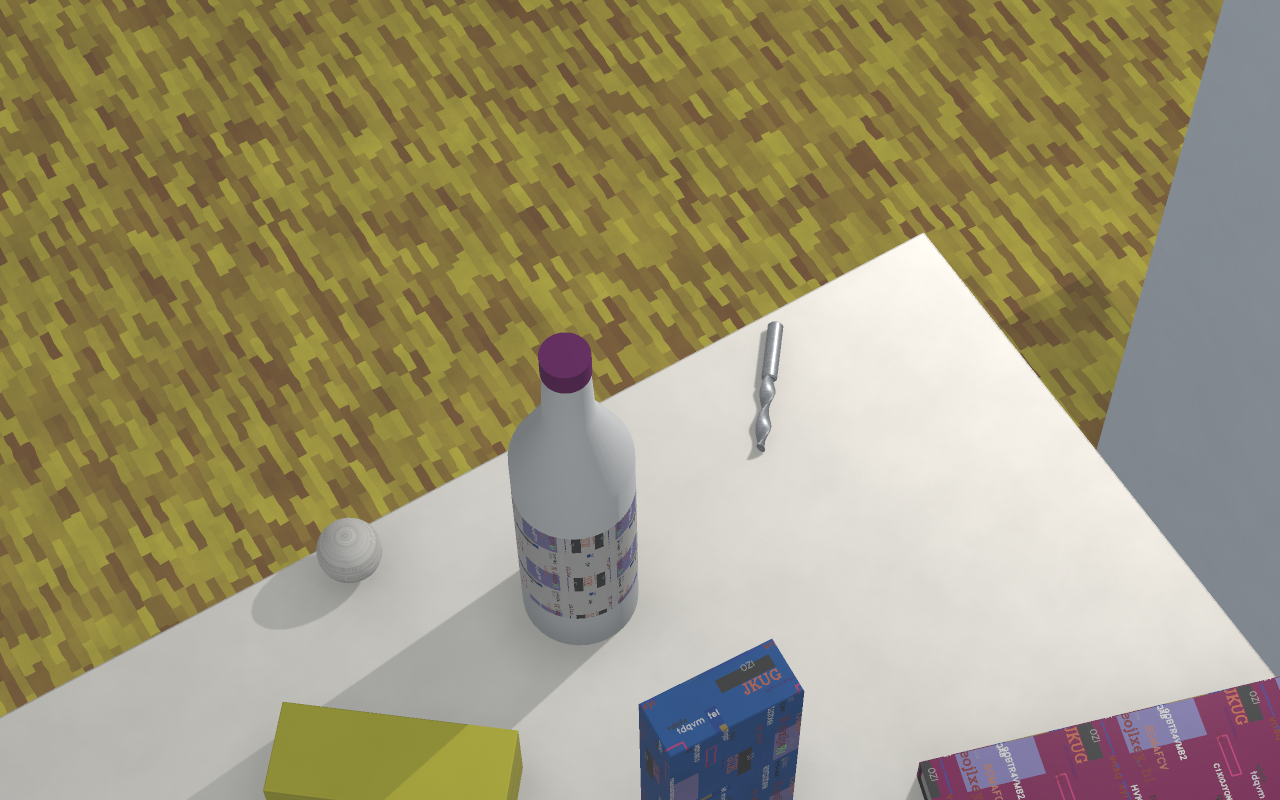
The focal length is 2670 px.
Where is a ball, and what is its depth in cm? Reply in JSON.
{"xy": [349, 550], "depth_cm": 172.3}
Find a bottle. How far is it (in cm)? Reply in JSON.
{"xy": [574, 503], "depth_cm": 156.8}
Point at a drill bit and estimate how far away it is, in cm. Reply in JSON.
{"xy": [768, 381], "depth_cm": 182.0}
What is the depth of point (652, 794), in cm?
160.0
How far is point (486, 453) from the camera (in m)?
2.678
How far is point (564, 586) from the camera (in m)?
1.659
